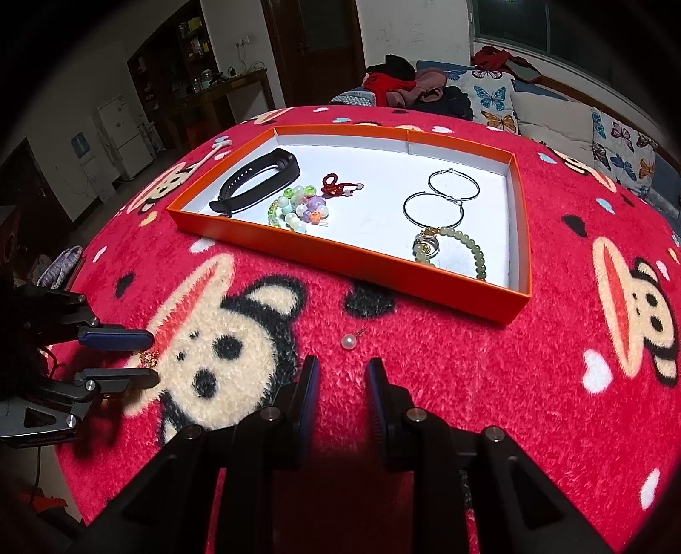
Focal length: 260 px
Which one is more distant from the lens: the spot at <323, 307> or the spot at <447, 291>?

the spot at <323, 307>

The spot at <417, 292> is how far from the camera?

13.0 centimetres

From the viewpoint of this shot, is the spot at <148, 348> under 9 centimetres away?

no

